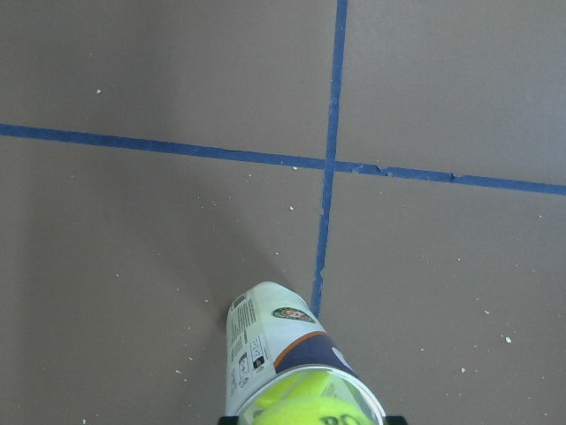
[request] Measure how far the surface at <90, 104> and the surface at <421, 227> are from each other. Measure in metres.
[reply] 0.327 m.
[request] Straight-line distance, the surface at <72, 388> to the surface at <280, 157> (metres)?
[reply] 0.281 m.
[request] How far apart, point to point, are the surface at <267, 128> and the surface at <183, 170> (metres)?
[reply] 0.086 m.
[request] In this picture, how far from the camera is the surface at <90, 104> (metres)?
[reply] 0.359 m.
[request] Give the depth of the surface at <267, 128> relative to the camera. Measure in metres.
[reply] 0.379 m.
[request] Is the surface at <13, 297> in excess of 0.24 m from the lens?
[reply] Yes.
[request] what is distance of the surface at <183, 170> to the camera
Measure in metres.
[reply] 0.372 m.
